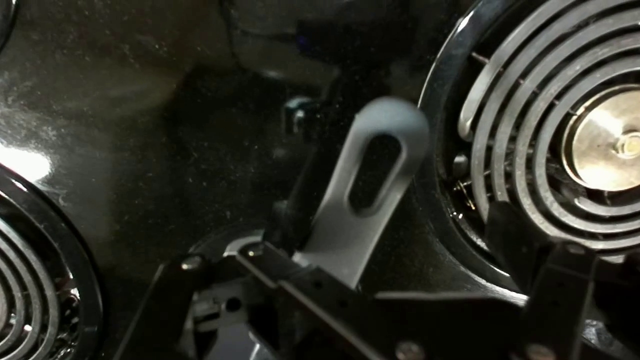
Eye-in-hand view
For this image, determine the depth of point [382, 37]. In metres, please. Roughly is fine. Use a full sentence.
Point [382, 37] appears at a camera distance of 0.21m.
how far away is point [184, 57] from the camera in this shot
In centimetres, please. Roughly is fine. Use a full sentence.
The camera sees point [184, 57] at a depth of 21cm.
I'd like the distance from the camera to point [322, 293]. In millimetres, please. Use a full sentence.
Relative to the camera, point [322, 293] sits at a depth of 88mm.
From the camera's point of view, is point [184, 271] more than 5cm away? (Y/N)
Y.
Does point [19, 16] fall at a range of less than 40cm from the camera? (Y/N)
Y.
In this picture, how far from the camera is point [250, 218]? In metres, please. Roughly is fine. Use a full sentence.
From where the picture was taken, point [250, 218] is about 0.25m away.
